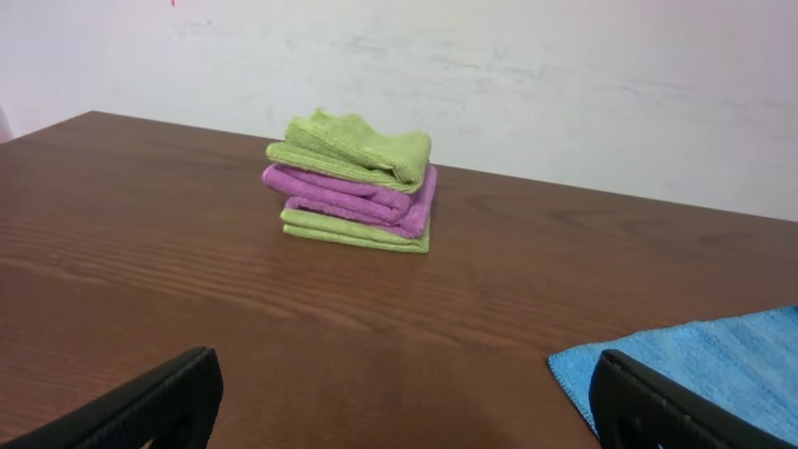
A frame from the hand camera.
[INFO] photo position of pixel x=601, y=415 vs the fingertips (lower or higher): Lower.
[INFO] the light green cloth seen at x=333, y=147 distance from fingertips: 13in.
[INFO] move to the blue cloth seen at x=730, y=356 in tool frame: Right by 11in, down by 7in, forward by 8in.
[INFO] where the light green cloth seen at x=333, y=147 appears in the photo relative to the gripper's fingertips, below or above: Above.
